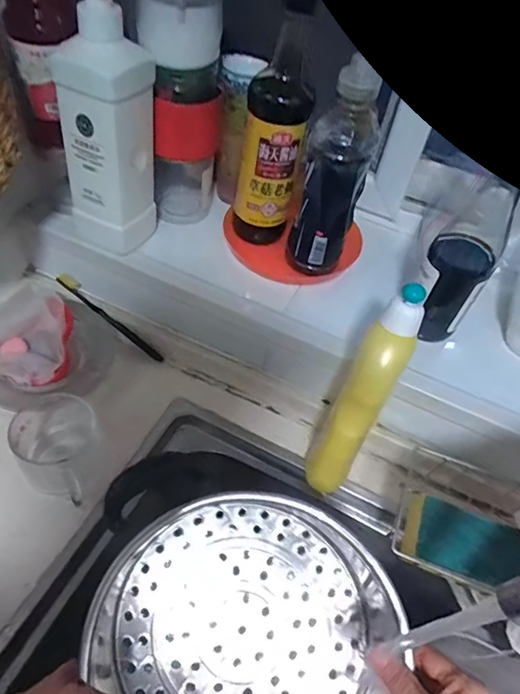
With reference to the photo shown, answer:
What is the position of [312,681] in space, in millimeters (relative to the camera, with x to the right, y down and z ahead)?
(49, 312, 438)

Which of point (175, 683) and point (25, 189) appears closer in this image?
point (175, 683)

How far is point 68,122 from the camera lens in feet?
1.688

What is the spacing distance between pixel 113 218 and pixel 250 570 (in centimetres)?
41.1

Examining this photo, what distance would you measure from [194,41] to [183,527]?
493 mm

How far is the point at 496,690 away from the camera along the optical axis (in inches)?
21.31

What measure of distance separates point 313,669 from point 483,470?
0.926 feet

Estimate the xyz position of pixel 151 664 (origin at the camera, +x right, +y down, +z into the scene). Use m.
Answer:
(-0.100, 0.293, 0.424)

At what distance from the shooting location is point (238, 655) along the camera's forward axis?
17.17 inches

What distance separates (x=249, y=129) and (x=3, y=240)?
0.372 metres

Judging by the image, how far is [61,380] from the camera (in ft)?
1.915

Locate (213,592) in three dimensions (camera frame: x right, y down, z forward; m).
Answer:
(-0.045, 0.236, 0.450)

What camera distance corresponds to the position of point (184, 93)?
568mm

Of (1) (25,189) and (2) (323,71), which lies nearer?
(2) (323,71)

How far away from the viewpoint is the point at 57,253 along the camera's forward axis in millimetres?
653

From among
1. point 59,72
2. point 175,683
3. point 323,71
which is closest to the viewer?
point 175,683

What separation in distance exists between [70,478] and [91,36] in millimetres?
422

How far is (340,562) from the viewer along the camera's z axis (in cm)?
47.0

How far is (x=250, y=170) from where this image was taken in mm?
589

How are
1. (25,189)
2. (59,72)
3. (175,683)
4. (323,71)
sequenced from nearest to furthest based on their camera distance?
(175,683), (59,72), (323,71), (25,189)

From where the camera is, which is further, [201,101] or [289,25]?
[201,101]

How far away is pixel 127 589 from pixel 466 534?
31.1 cm

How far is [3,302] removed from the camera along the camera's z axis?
2.189 ft
